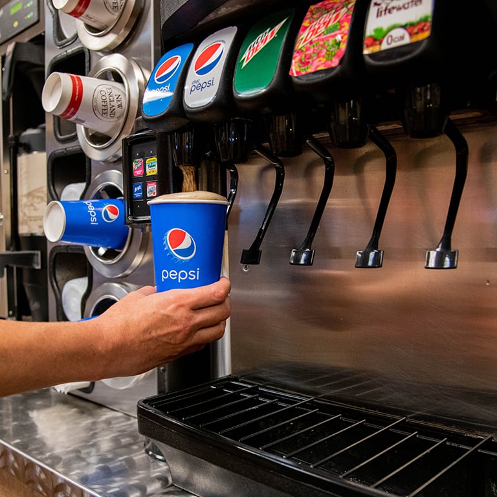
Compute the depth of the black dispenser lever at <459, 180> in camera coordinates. 838 millimetres
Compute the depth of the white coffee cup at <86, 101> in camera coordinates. 1168 millimetres
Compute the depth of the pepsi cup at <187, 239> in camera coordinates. 860 millimetres
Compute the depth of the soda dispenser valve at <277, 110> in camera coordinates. 855 millimetres
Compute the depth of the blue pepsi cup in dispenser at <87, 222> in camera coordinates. 1162 millimetres
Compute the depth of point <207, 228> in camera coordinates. 866 millimetres
